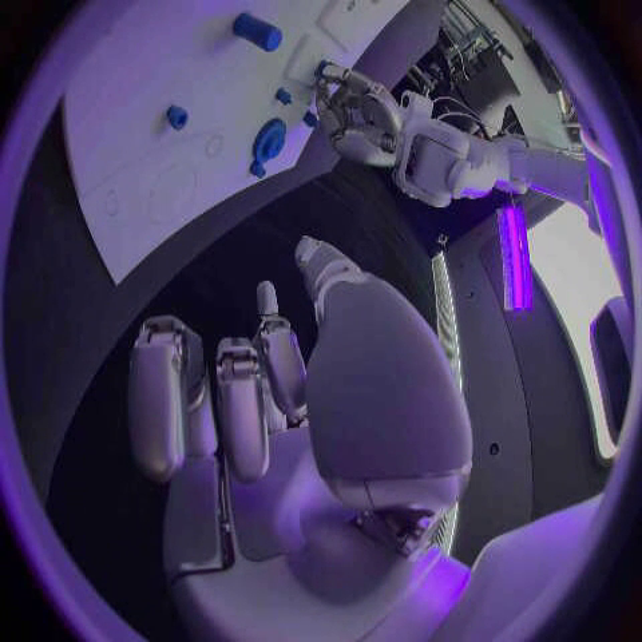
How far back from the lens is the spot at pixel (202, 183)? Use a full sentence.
The distance between the lens and the spot at pixel (202, 183) is 6.9 inches.
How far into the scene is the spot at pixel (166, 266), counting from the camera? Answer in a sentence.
The distance between the camera and the spot at pixel (166, 266) comes out to 8.9 inches.
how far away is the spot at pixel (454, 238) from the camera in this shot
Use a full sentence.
The spot at pixel (454, 238) has a depth from the camera of 85.9 inches.
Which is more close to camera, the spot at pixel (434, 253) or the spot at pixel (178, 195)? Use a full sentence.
Between the spot at pixel (434, 253) and the spot at pixel (178, 195), the one that comes first in depth is the spot at pixel (178, 195).
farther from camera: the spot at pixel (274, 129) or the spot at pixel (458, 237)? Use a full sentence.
Comparing the spot at pixel (274, 129) with the spot at pixel (458, 237), the object at greater depth is the spot at pixel (458, 237).
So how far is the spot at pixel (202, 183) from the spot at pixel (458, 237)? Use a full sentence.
Measured point to point, the spot at pixel (202, 183) and the spot at pixel (458, 237) are 124.9 inches apart.
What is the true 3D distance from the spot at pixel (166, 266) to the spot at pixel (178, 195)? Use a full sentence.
The 3D distance between the spot at pixel (166, 266) and the spot at pixel (178, 195) comes to 4.7 inches.
